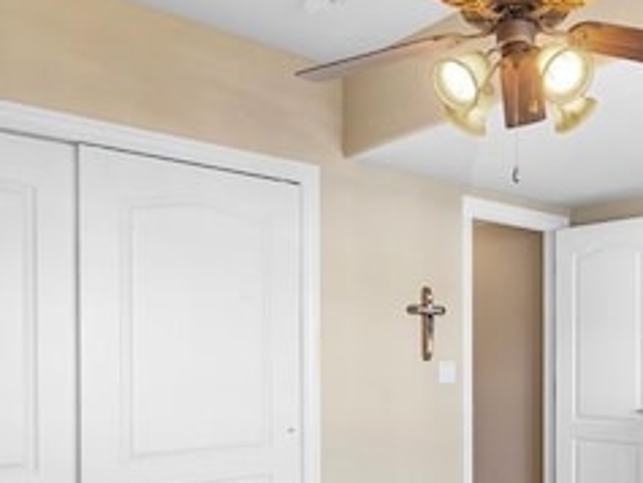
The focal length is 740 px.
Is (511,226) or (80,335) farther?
(511,226)

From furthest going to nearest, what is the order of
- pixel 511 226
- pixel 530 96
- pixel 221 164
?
pixel 511 226, pixel 221 164, pixel 530 96

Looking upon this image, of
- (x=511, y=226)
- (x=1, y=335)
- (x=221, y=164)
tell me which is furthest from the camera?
(x=511, y=226)

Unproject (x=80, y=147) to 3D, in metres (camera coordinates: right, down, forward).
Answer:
(-0.85, -0.32, 3.08)

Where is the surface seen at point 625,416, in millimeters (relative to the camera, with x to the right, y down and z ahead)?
(1741, 993, 3909)

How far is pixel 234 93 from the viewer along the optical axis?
11.3 ft

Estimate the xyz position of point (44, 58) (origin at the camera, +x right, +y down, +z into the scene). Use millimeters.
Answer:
(-938, -622, 3056)

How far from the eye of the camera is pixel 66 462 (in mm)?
2904

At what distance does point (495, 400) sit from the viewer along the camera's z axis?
201 inches

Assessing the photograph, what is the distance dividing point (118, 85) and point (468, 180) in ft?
5.83

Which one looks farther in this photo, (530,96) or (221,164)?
(221,164)

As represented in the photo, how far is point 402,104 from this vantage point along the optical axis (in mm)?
3341

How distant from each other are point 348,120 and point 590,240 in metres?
1.63

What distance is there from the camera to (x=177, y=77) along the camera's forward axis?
3.31 metres

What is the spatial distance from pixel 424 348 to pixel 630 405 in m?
1.26

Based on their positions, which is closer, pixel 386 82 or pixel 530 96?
pixel 530 96

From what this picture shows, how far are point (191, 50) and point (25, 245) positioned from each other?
1.04 m

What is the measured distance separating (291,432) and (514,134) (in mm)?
1668

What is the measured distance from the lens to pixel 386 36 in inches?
125

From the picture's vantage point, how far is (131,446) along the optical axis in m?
3.04

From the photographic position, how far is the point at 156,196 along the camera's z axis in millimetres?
3221

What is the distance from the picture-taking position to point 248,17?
325 centimetres

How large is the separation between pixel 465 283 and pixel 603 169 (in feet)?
3.16
